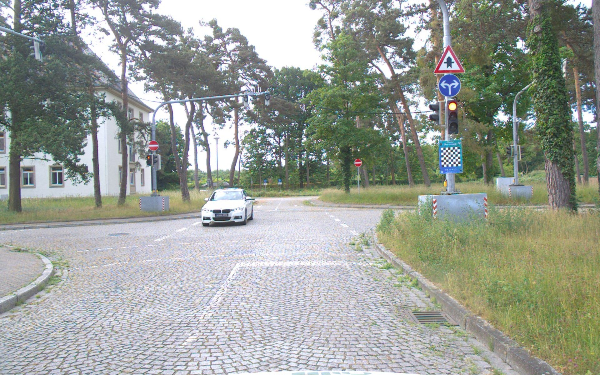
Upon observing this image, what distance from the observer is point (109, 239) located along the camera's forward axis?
55.5ft

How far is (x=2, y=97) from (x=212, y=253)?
19152 mm

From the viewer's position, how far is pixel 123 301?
7175 mm

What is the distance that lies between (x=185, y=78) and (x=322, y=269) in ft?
87.4

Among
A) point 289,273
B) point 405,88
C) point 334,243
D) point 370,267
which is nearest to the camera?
point 289,273

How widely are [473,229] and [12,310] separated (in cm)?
792

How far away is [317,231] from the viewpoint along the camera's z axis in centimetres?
1699

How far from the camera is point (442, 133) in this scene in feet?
122

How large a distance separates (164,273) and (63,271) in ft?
10.7

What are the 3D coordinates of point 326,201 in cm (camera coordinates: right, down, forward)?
(206, 147, 4727)

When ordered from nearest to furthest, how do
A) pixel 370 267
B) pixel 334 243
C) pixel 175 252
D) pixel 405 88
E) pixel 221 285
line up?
pixel 221 285 < pixel 370 267 < pixel 175 252 < pixel 334 243 < pixel 405 88

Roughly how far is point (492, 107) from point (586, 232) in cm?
3403

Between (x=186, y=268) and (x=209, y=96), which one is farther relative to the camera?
(x=209, y=96)

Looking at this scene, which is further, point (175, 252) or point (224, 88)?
point (224, 88)

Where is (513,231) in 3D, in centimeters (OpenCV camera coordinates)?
(444, 96, 1072)

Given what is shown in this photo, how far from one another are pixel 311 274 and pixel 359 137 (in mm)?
32511

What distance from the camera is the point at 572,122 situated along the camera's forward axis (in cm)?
1393

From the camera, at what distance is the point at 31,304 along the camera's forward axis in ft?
25.1

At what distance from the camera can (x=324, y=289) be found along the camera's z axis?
24.9 ft

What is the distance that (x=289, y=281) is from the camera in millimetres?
8250

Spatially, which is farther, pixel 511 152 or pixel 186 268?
pixel 511 152

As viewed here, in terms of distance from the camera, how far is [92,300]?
7.46 m

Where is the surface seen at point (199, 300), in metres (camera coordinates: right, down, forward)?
(-1.48, 1.56, 7.10)
